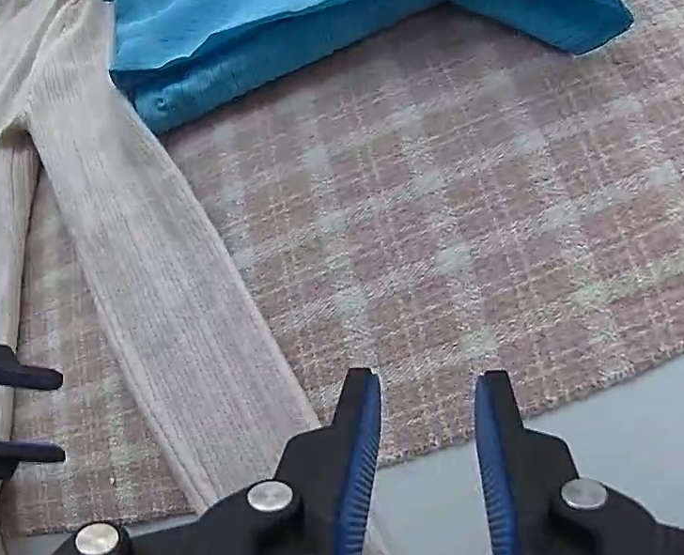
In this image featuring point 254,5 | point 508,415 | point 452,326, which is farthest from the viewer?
point 254,5

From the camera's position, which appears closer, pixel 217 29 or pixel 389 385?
pixel 389 385

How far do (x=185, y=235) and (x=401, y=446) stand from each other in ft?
0.503

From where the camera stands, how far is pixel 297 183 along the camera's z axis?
278mm

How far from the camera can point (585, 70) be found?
0.239m

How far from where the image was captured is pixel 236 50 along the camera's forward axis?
11.78 inches

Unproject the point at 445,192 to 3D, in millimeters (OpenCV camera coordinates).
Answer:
(45, -37, 249)

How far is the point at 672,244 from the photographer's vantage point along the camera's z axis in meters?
0.207

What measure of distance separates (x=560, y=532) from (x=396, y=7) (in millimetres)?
271

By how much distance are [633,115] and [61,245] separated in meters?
0.327

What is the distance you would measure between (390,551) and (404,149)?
17.7 centimetres

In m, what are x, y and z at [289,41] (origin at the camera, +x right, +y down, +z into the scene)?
(-0.031, -0.125, 0.292)

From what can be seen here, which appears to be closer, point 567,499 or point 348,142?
point 567,499

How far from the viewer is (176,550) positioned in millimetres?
76

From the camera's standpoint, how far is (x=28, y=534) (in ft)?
0.948

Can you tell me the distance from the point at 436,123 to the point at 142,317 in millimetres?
178

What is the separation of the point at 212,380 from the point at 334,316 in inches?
2.66

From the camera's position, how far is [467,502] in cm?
21.2

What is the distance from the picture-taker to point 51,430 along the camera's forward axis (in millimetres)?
299

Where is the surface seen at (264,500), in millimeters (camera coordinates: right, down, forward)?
(-12, 32, 79)

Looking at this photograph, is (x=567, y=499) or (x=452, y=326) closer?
(x=567, y=499)

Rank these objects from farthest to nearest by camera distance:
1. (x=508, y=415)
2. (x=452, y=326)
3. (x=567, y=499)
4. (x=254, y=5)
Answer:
(x=254, y=5) → (x=452, y=326) → (x=508, y=415) → (x=567, y=499)

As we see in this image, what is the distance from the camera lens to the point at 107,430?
0.930 feet
